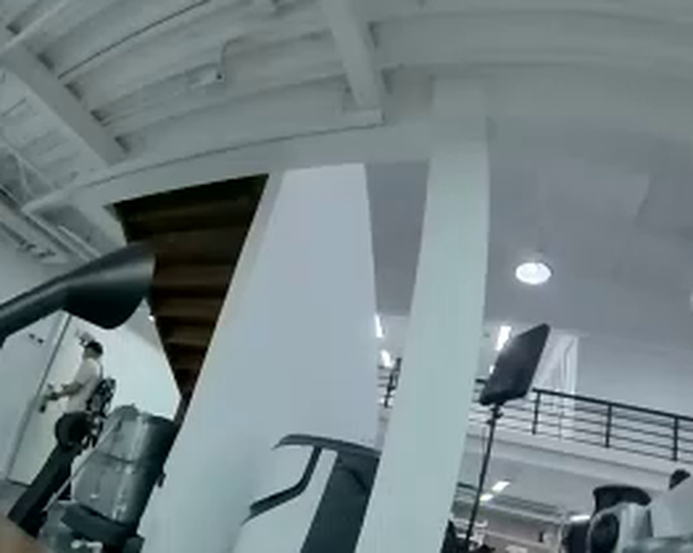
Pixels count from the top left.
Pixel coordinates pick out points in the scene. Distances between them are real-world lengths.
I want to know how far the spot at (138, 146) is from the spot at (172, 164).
About 0.5 m.
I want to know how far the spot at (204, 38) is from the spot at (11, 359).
About 3.3 m.
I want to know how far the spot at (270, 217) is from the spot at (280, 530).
About 1.5 m.
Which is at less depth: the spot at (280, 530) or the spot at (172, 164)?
The spot at (280, 530).
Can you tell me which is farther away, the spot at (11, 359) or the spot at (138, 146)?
The spot at (11, 359).
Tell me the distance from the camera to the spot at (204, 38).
About 1.9 m.
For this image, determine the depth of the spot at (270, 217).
About 2.1 m.
